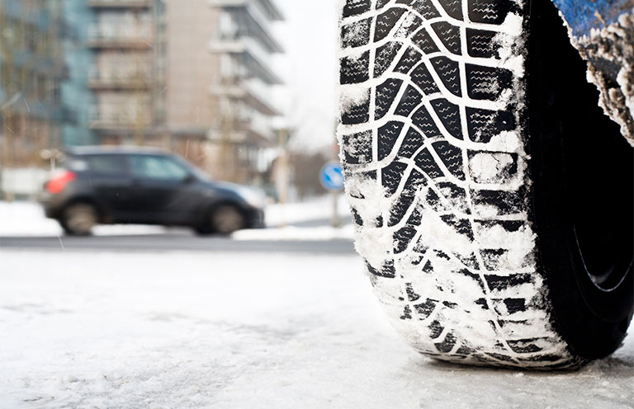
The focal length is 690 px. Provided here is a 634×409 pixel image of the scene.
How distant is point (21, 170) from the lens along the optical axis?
31781mm

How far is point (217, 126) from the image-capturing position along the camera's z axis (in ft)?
125

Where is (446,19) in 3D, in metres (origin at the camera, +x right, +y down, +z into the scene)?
(0.31, -0.44, 1.63)

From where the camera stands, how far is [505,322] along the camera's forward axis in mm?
1730

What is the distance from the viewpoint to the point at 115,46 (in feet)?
159

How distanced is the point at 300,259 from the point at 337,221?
6930 mm

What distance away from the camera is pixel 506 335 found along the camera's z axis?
1.76 metres

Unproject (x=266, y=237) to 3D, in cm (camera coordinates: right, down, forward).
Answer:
(-84, 55, 1140)

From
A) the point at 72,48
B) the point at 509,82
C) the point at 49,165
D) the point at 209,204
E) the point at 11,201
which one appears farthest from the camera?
the point at 72,48

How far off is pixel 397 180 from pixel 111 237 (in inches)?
375

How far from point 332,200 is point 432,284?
1198cm

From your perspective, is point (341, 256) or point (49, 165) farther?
point (49, 165)

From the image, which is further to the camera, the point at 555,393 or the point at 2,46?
the point at 2,46

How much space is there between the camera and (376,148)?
1.72 m

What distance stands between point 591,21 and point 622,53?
87 mm

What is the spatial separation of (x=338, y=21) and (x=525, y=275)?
31.9 inches

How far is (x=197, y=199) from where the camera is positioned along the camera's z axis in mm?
11250

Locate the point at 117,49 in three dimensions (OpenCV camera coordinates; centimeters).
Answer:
(-1392, -1081, 4806)

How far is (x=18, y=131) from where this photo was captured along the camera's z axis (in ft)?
98.8

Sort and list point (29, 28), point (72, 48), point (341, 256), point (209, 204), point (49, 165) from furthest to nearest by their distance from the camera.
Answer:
point (72, 48)
point (29, 28)
point (49, 165)
point (209, 204)
point (341, 256)

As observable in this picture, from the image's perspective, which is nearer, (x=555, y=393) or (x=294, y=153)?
(x=555, y=393)

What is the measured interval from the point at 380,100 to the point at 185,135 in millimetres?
51596

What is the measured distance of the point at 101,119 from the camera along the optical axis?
49875 millimetres
